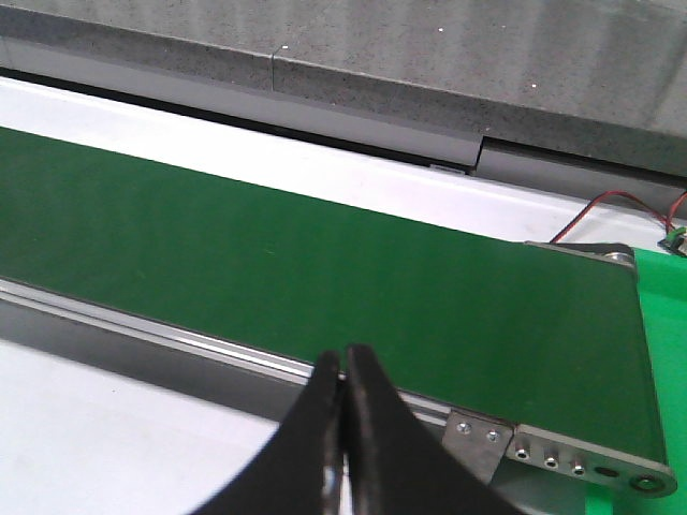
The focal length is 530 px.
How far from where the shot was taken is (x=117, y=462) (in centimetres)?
31.8

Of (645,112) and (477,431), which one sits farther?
(645,112)

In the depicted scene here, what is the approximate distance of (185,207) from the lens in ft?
1.28

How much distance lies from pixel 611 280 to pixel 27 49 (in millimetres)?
653

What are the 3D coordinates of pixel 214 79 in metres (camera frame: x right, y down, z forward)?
(-0.136, -0.179, 0.575)

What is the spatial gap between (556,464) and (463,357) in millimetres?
70

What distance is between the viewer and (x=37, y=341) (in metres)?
0.38

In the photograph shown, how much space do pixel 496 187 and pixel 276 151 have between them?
0.24 meters

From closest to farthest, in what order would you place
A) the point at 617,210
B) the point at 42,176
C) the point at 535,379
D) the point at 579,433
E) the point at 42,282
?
the point at 579,433
the point at 535,379
the point at 42,282
the point at 42,176
the point at 617,210

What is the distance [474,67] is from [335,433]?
1.769ft

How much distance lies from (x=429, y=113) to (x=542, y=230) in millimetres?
158

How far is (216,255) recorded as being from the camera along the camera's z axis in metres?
0.36

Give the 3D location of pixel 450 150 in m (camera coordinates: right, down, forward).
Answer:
(0.118, -0.101, 0.568)

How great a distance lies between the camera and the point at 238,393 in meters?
0.34

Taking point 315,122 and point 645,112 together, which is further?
point 315,122

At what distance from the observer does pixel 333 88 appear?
54.0 cm

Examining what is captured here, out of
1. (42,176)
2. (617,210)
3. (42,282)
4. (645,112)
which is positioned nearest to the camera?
(42,282)

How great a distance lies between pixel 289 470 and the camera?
70 mm

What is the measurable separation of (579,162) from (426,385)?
0.35 m

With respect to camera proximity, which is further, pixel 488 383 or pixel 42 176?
pixel 42 176

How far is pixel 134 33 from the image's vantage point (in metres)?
0.57

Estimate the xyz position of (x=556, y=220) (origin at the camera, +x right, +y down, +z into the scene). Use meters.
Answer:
(0.212, -0.024, 0.521)

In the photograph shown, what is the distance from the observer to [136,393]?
35.4 cm
